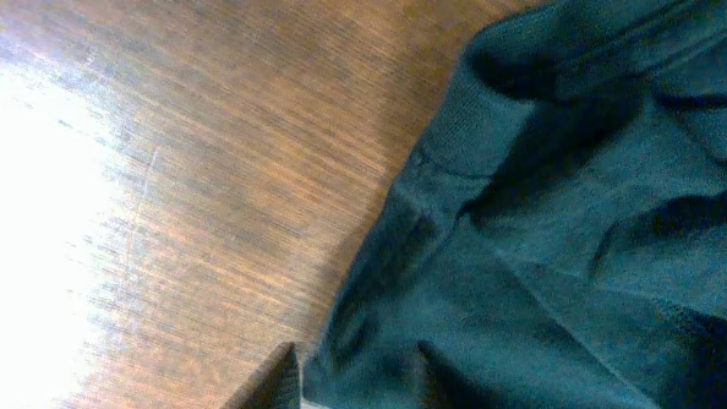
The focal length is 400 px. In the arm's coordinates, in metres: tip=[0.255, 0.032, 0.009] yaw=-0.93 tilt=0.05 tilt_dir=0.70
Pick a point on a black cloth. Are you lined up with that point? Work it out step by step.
Black cloth: pixel (550, 268)
Going straight down, the gripper lands at: (358, 313)
Error right in the picture ≈ 0.052 m
Error up in the picture ≈ 0.015 m
Picture right, in the arm's axes = (cos(yaw), sin(yaw)) = (cos(-0.93), sin(-0.93)) = (0.598, -0.802)
Picture up, in the arm's axes = (-sin(yaw), cos(yaw)) = (0.802, 0.598)
Move = error right * picture right + error up * picture up = 0.052 * (0.598, -0.802) + 0.015 * (0.802, 0.598) = (0.043, -0.033) m
Goal = tip + move = (0.255, 0.032) + (0.043, -0.033) = (0.298, -0.001) m
Length of the move = sqrt(0.043^2 + (-0.033)^2) = 0.054 m
Lined up (within 0.02 m)? 0.054 >= 0.02, so no
